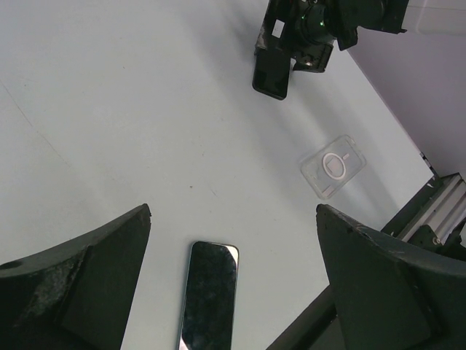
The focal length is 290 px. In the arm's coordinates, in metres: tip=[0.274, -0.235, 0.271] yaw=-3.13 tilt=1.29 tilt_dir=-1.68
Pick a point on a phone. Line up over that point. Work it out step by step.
Phone: pixel (212, 273)
Spot straight below the gripper: (161, 260)
Gap right in the picture ≈ 0.070 m
Gap up in the picture ≈ -0.015 m
Picture right, in the arm's axes = (cos(yaw), sin(yaw)) = (cos(-3.13), sin(-3.13)) = (-1.000, -0.012)
Picture up, in the arm's axes = (-sin(yaw), cos(yaw)) = (0.012, -1.000)
Move = gap right * picture right + gap up * picture up = 0.070 * (-1.000, -0.012) + (-0.015) * (0.012, -1.000) = (-0.070, 0.014) m
Goal = tip + move = (0.274, -0.235) + (-0.070, 0.014) = (0.204, -0.221) m
Length of the move = sqrt((-0.070)^2 + 0.014^2) = 0.071 m
Lined up before the move (within 0.02 m)? 0.071 >= 0.02, so no
